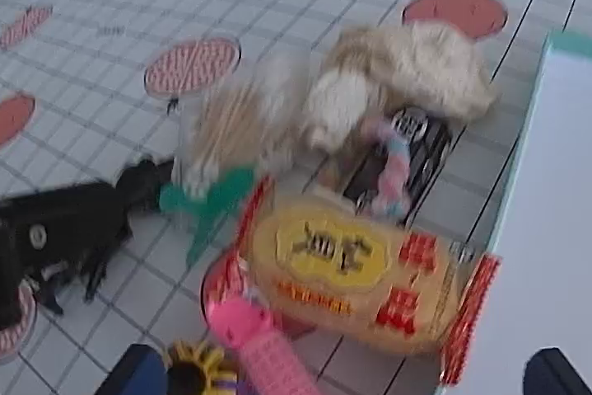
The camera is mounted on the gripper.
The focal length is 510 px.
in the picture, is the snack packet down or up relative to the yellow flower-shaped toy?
up
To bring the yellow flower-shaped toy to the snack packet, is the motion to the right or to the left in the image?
right
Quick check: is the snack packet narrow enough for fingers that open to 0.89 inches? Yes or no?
No
